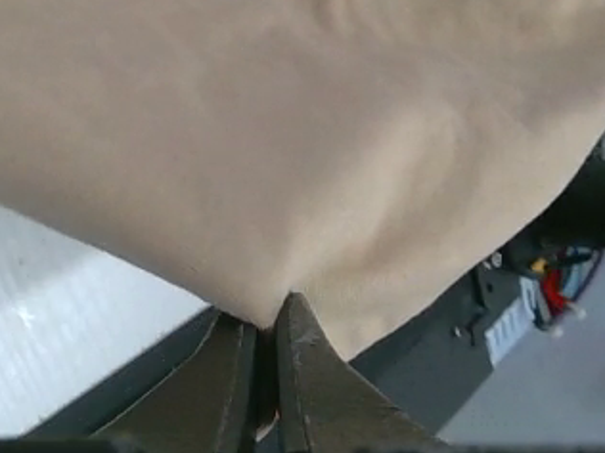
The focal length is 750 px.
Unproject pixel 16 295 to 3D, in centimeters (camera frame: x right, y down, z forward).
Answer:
(-11.0, 2.6, 28.6)

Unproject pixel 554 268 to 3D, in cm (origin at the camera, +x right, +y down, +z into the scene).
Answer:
(18.7, 3.1, 56.6)

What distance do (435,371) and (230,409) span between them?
1.347 ft

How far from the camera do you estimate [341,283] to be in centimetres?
16.0

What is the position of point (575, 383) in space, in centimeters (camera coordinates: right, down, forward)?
(22.2, 12.8, 62.0)

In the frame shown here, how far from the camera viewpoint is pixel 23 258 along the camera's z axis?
11.27 inches

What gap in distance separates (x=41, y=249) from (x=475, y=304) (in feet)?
1.017

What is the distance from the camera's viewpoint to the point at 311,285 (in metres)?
0.149

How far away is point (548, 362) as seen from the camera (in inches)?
23.05

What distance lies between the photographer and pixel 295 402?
8.9 cm

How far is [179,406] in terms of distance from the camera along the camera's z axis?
87 millimetres

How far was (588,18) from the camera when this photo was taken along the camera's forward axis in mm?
288

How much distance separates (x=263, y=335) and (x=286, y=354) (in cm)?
1.3

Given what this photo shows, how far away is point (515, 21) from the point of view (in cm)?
28.1

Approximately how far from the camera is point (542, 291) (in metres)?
0.566
